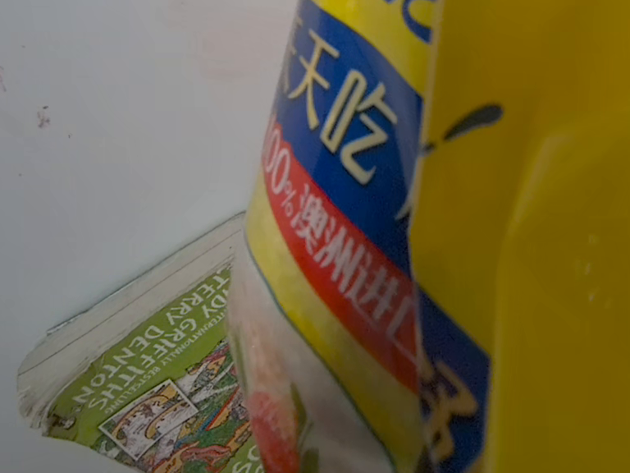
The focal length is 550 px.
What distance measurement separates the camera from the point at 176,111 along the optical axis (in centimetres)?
30.0

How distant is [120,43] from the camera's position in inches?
10.75

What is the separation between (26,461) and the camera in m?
0.417

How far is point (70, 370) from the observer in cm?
33.3

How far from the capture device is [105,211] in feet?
1.063

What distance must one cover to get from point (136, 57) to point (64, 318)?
0.484ft

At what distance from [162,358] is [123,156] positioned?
0.108 metres

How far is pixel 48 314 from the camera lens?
35.4 centimetres

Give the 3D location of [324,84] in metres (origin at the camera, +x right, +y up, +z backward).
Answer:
(0.002, 0.027, -0.106)

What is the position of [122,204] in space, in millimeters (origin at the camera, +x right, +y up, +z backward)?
(-91, 18, -324)

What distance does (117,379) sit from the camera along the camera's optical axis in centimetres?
34.8

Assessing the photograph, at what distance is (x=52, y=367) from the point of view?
1.113 ft

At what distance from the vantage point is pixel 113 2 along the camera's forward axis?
261 mm

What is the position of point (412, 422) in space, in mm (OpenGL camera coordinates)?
(16, -27, -91)

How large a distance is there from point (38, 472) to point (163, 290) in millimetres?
159
